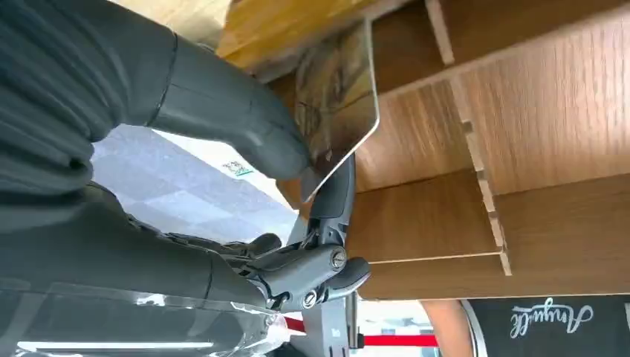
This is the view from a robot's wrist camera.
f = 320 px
What's the distance to the surface at (x=458, y=233) from the camera position, in centimetres? Just the number. 20.2
What depth does the camera see the surface at (x=488, y=270) at, in centimetres? Just the number. 20.6
Is it the case that the surface at (x=527, y=114) is closer to the camera than the surface at (x=388, y=144)? yes
